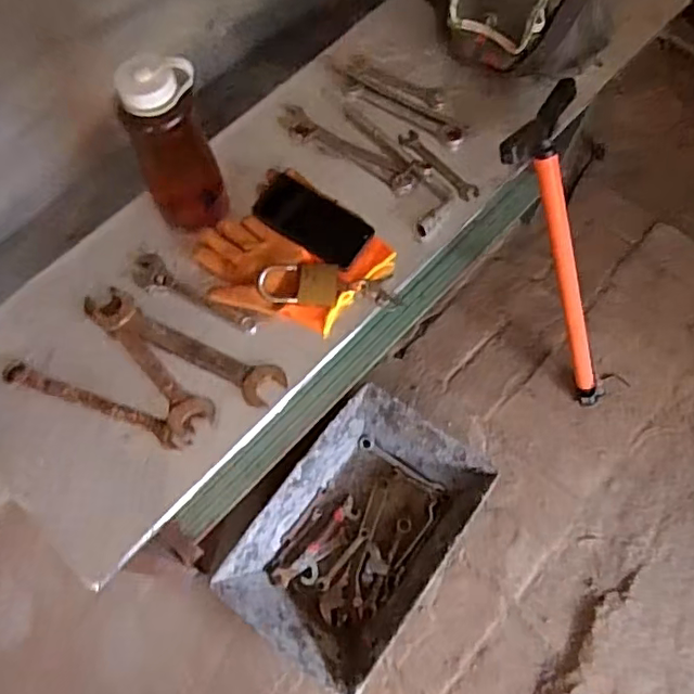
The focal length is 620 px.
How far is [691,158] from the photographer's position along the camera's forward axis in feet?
6.164

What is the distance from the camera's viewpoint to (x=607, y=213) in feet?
4.956

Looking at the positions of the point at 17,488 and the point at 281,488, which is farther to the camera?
the point at 281,488

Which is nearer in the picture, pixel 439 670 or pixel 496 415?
pixel 439 670

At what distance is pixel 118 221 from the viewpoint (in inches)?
34.48

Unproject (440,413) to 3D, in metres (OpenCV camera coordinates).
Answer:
(0.196, 0.140, 1.293)

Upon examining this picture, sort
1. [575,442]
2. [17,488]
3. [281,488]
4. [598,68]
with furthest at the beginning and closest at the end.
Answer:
[575,442] → [281,488] → [598,68] → [17,488]

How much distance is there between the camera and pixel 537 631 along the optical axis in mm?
1098

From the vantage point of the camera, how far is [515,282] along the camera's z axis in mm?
1402

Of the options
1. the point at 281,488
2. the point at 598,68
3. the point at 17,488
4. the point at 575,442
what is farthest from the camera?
the point at 575,442

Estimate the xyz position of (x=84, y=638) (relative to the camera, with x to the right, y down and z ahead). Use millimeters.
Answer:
(-484, 536, 1133)

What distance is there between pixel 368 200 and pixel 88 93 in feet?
1.457

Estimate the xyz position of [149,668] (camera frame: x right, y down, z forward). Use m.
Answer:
(-0.361, 0.586, 1.122)

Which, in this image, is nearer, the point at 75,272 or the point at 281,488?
the point at 75,272

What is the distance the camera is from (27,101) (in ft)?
2.837

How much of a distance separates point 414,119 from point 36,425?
0.695 m

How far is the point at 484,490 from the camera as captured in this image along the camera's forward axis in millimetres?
1137

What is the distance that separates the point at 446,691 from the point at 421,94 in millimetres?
1006

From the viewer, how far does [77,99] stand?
2.999 ft

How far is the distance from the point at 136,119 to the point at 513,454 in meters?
0.939

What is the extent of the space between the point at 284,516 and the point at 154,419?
489 mm

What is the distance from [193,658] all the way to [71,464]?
1.824ft

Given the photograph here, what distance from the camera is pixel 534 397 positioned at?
1330 millimetres
